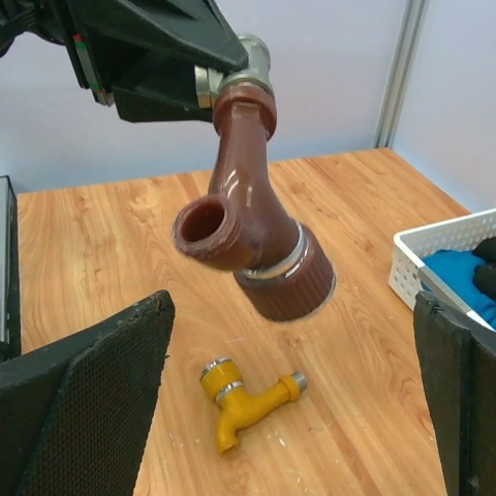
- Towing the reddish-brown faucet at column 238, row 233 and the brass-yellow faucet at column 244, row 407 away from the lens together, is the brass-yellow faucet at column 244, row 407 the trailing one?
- No
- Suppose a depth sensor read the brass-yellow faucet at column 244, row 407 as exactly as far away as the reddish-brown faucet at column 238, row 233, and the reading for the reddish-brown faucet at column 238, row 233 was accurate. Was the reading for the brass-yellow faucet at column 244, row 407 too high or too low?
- Too low
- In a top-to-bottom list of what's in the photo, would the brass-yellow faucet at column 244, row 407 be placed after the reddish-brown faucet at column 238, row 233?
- Yes
